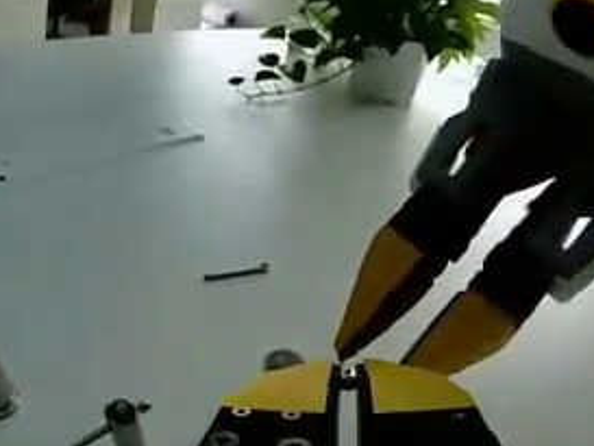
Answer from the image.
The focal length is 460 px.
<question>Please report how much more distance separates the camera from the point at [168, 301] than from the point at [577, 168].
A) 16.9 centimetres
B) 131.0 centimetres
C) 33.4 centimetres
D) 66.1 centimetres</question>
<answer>A</answer>
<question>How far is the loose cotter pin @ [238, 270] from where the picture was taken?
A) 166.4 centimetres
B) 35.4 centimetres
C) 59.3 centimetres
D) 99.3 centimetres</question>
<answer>B</answer>
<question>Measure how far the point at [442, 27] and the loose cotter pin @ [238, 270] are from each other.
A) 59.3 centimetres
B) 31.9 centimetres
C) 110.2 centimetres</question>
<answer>A</answer>
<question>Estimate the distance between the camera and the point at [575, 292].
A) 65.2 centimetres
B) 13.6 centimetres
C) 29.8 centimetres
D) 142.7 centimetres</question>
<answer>B</answer>
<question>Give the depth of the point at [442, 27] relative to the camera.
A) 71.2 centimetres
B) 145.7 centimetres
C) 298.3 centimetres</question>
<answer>A</answer>
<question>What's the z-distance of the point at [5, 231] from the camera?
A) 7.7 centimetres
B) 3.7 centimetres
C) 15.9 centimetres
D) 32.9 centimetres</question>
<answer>D</answer>
